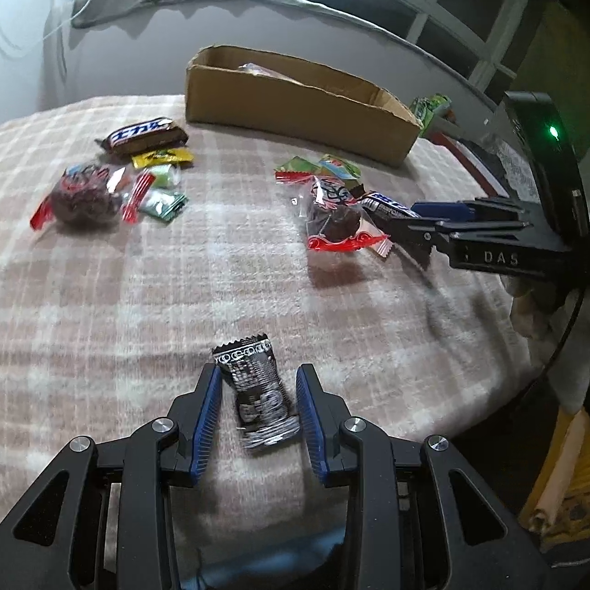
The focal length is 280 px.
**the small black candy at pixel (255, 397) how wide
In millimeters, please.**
about 21 millimeters

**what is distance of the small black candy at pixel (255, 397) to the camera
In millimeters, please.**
about 115 millimeters

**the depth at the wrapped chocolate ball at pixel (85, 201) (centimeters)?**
about 13.4 centimeters

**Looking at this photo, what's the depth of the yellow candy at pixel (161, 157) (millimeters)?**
about 188 millimeters

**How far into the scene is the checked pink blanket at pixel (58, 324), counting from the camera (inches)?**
about 4.7 inches

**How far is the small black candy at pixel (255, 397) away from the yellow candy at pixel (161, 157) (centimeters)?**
about 18.3 centimeters

